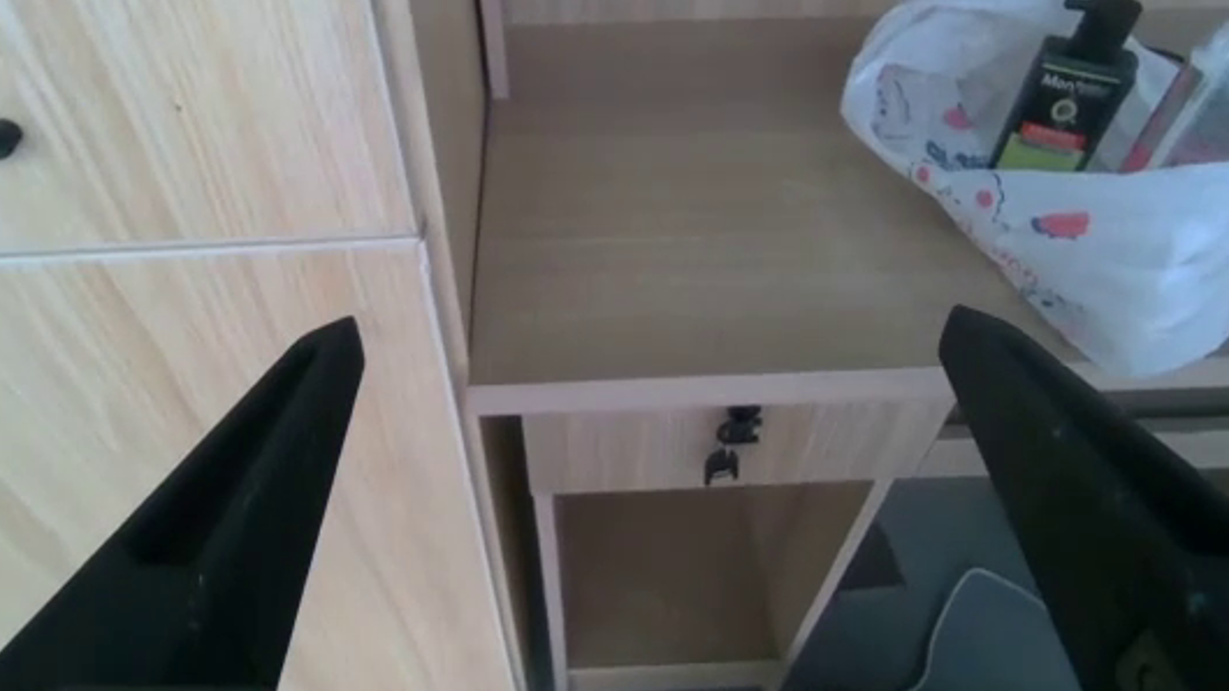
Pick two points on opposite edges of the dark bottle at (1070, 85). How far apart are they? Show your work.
Physical size ≈ 6.6 cm
Edge pixels: (1032, 65), (1115, 110)
Size in pixels = sqrt((1115 - 1032)^2 + (110 - 65)^2) = 94 px
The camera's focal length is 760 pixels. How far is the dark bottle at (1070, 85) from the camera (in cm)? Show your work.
Depth = focal length * physical size / size in pixels = 760 * 6.6 / 94 = 53.4 cm
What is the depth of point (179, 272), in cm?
38.4
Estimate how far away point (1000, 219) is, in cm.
45.9
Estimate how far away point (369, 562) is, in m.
0.614
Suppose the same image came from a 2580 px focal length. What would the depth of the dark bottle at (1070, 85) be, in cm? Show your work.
Depth = focal length * physical size / size in pixels = 2580 * 6.6 / 94 = 181.1 cm
